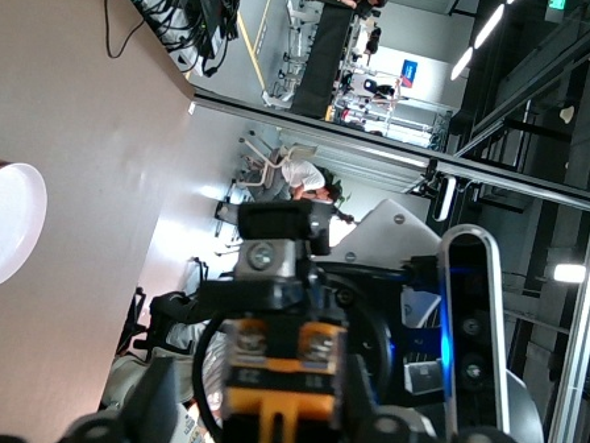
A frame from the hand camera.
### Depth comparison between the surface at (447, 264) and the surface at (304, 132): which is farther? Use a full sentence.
Of the surface at (447, 264) and the surface at (304, 132), the more remote from the camera is the surface at (304, 132).

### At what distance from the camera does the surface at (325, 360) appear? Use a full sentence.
The surface at (325, 360) is at a depth of 0.138 metres.

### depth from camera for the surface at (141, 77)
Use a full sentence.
Measured from the camera, the surface at (141, 77) is 1.076 metres away.

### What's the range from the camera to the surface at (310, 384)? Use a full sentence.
The surface at (310, 384) appears at a camera distance of 0.137 metres.

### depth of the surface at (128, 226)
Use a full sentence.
The scene depth at the surface at (128, 226) is 1.261 metres.

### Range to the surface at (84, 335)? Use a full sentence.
The distance between the camera and the surface at (84, 335) comes out to 1.188 metres.

